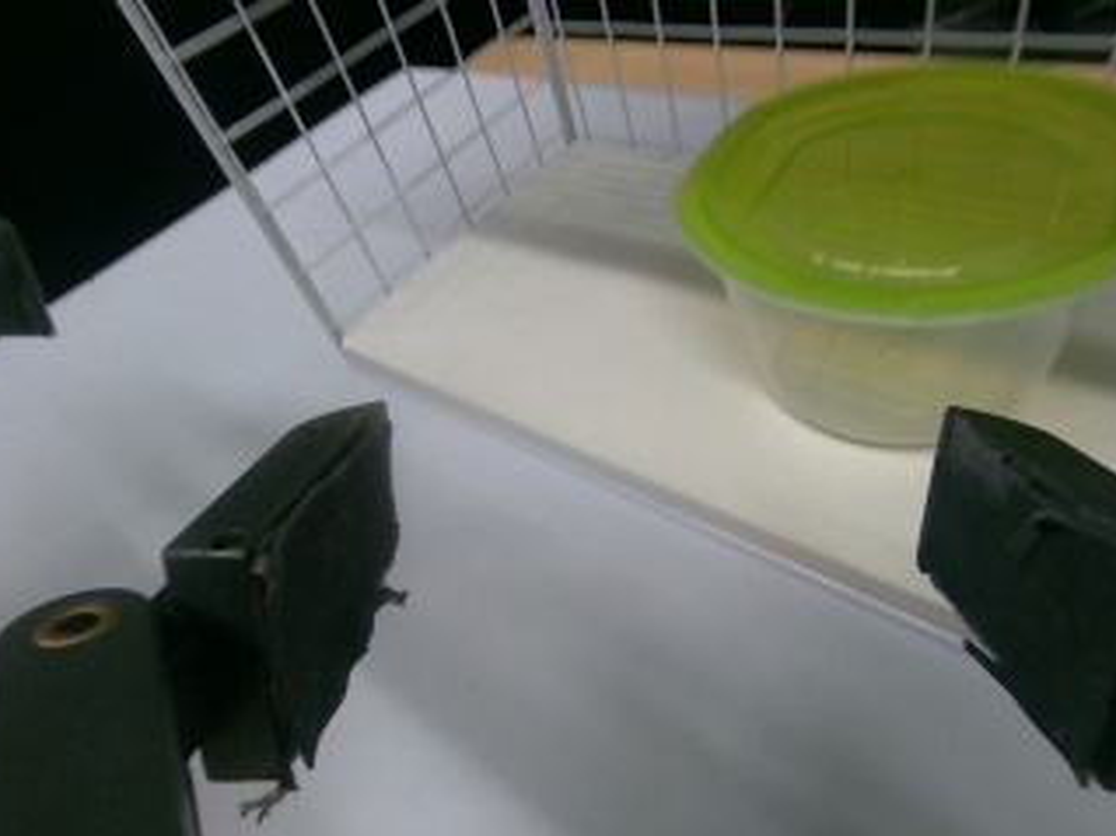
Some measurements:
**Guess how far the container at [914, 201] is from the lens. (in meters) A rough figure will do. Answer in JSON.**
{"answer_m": 0.17}

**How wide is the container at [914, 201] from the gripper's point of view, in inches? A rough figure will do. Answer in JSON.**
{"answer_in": 4}

